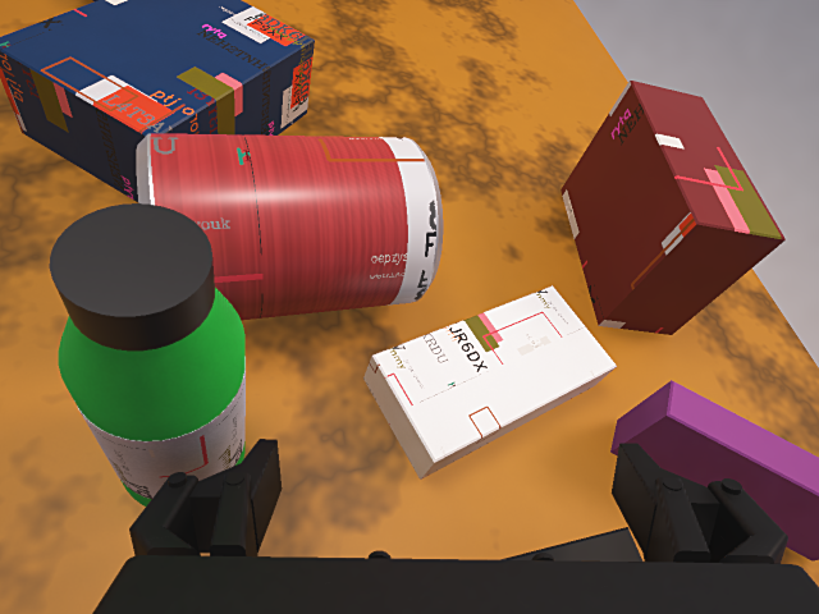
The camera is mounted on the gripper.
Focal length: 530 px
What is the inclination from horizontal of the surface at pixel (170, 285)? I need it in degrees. 0
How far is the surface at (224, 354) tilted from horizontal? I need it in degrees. 69
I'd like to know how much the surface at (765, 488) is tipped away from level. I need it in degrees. 90
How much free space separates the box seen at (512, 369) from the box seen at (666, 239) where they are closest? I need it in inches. 1.1
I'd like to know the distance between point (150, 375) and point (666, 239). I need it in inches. 8.6
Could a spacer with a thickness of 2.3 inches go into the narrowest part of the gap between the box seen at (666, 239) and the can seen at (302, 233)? yep
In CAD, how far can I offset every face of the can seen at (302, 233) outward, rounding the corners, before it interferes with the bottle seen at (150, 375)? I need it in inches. 0.7
